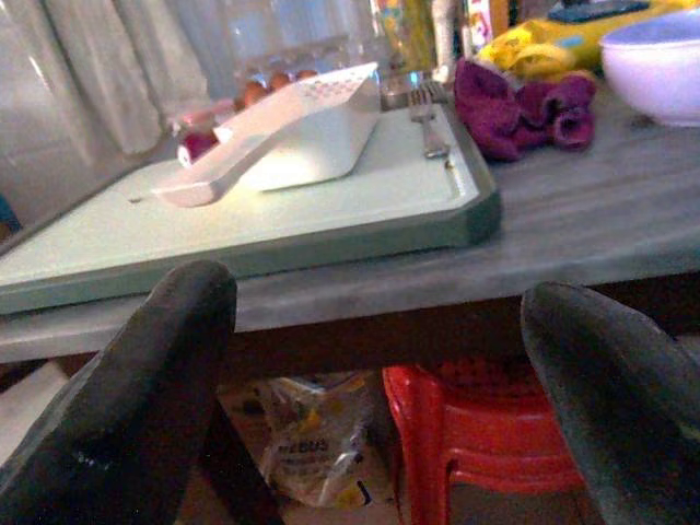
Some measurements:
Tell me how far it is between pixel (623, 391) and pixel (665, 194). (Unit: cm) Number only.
22.6
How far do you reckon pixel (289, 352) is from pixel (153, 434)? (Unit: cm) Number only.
20.1
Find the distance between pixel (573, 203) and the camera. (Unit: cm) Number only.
25.6
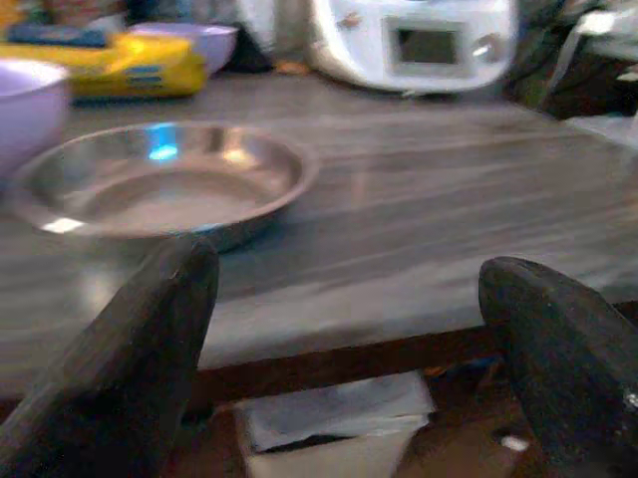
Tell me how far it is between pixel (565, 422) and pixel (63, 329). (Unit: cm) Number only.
17.0
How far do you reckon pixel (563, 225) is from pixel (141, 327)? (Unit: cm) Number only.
27.3
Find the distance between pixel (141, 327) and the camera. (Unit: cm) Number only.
6.3
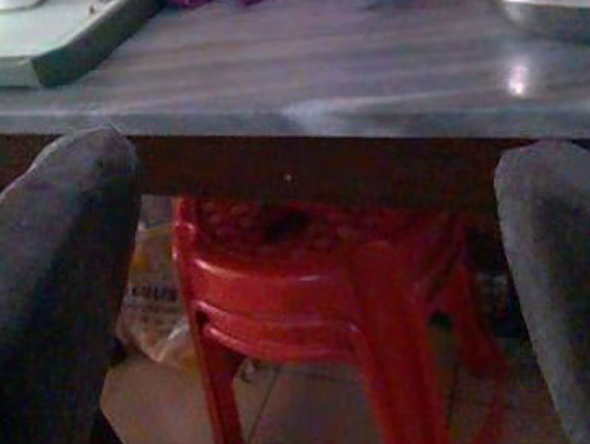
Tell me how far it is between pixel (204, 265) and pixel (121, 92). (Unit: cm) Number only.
31.0
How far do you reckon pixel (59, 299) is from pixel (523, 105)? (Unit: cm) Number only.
25.9
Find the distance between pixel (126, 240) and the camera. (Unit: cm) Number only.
9.2
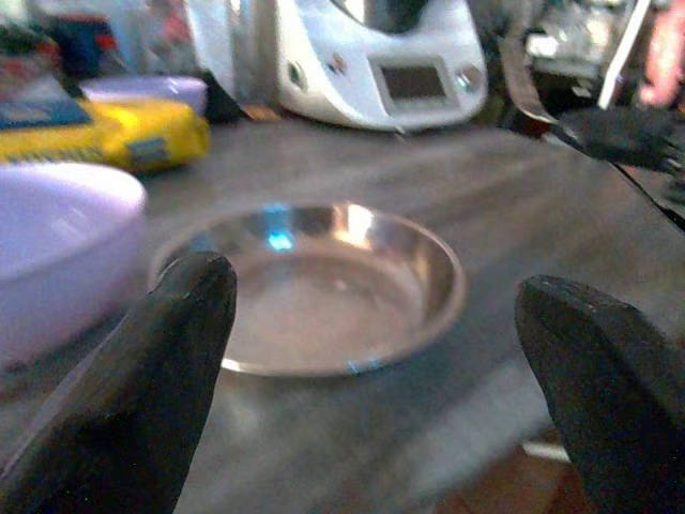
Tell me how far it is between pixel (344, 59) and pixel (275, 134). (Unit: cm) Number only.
12.9
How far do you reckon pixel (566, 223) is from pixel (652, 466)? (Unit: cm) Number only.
32.7
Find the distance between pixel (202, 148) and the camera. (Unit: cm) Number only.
42.3
